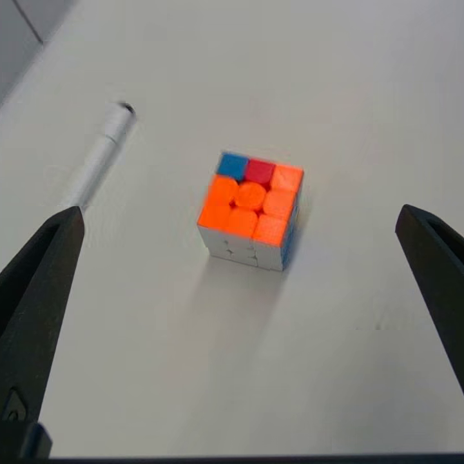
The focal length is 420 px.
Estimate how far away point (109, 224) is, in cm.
33.8
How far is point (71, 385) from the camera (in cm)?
29.5
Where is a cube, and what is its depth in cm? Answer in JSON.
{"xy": [247, 221], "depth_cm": 25.8}
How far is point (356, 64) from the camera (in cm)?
35.6
